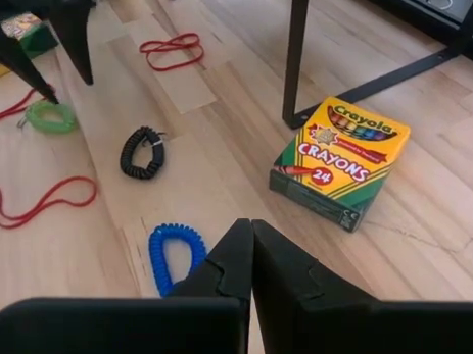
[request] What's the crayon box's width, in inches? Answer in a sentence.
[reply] To fit around the crayon box, the fingers should spread 2.9 inches.
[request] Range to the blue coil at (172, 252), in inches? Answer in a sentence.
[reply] From the viewpoint of this photo, the blue coil at (172, 252) is 9.5 inches away.
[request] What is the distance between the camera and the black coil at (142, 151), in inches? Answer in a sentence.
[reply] Seen from the camera, the black coil at (142, 151) lies at a depth of 11.9 inches.
